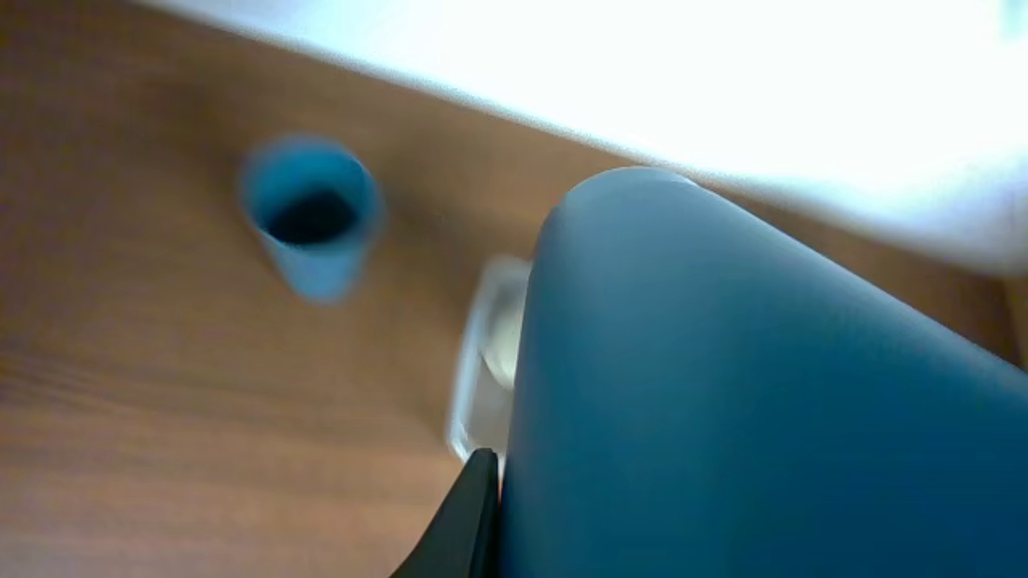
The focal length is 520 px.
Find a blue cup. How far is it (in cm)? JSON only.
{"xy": [312, 199], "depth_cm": 46.5}
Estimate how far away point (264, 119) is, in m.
0.558
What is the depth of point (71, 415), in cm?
43.4
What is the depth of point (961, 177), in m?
0.714
